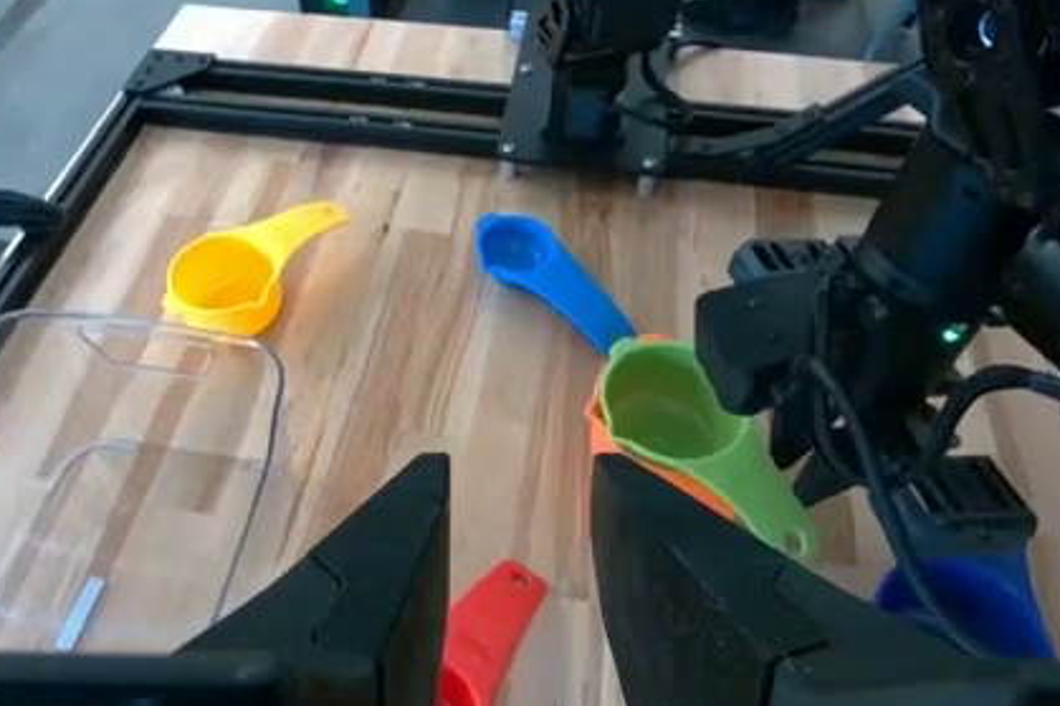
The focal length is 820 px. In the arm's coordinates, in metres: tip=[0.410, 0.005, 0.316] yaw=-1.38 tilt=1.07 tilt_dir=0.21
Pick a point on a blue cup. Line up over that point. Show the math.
Blue cup: at (982, 585)
Where the gripper would land: below the image
Gap right in the image ≈ 0.232 m
Gap up in the image ≈ 0.115 m
Image right, in the arm's axes = (cos(yaw), sin(yaw)) = (cos(-1.38), sin(-1.38)) = (0.190, -0.982)
Image up, in the arm's axes = (-sin(yaw), cos(yaw)) = (0.982, 0.190)
Move = gap right × image right + gap up × image up = 0.232 × (0.190, -0.982) + 0.115 × (0.982, 0.190) = (0.157, -0.206) m
Goal = tip + move = (0.410, 0.005) + (0.157, -0.206) = (0.567, -0.201) m
Length of the move = √(0.157² + (-0.206)²) = 0.259 m
Lined up to begin with (within 0.02 m)? 0.259 ≥ 0.02, so no
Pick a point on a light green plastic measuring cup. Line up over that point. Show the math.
Light green plastic measuring cup: at (671, 428)
Where the gripper would land: below the image
Gap right in the image ≈ 0.100 m
Gap up in the image ≈ 0.214 m
Image right, in the arm's axes = (cos(yaw), sin(yaw)) = (cos(-1.38), sin(-1.38)) = (0.190, -0.982)
Image up, in the arm's axes = (-sin(yaw), cos(yaw)) = (0.982, 0.190)
Move = gap right × image right + gap up × image up = 0.100 × (0.190, -0.982) + 0.214 × (0.982, 0.190) = (0.229, -0.058) m
Goal = tip + move = (0.410, 0.005) + (0.229, -0.058) = (0.639, -0.053) m
Length of the move = √(0.229² + (-0.058)²) = 0.236 m
Lined up to begin with (within 0.02 m)? 0.236 ≥ 0.02, so no
